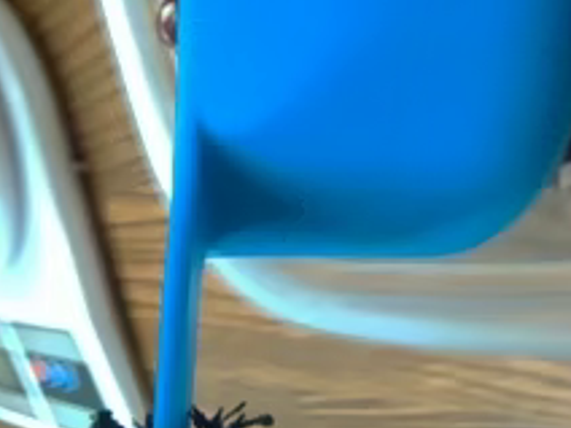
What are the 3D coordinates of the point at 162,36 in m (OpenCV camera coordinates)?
(-0.025, -0.035, 0.171)

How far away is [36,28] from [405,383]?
19.7 centimetres

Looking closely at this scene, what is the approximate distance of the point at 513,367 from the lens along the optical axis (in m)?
0.224

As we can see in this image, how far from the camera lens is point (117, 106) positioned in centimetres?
31.2

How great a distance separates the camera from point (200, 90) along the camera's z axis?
0.092 meters

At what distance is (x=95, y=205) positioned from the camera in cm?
34.2

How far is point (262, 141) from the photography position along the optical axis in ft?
0.311

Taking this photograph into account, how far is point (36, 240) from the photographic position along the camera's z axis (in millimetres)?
335

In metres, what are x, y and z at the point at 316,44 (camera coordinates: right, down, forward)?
(0.003, -0.019, 0.096)

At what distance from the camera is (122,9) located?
16.8 centimetres

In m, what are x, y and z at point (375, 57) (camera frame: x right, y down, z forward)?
(0.010, -0.017, 0.098)

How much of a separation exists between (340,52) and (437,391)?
0.541 ft

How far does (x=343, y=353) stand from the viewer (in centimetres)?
26.6

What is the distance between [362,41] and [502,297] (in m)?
0.055

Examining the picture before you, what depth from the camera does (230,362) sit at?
308mm
